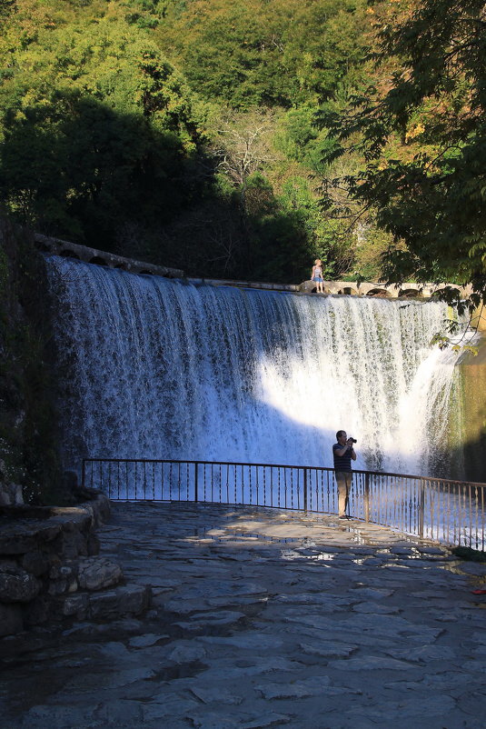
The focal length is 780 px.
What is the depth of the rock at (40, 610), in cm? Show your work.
Opposite edges: (38, 596), (38, 625)
Physical span ~ 24.4 cm
Span in the image = 625 - 596 = 29 px
Depth = focal length * physical span / span in the image = 780 * 24.4 / 29 = 656.3 cm
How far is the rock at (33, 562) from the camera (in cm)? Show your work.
Opposite edges: (20, 563), (49, 563)
Physical span ~ 24.6 cm
Span in the image = 49 - 20 = 29 px
Depth = focal length * physical span / span in the image = 780 * 24.6 / 29 = 661.7 cm
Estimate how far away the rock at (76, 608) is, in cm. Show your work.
Opposite edges: (76, 593), (76, 620)
Physical span ~ 23.7 cm
Span in the image = 620 - 593 = 27 px
Depth = focal length * physical span / span in the image = 780 * 23.7 / 27 = 684.7 cm
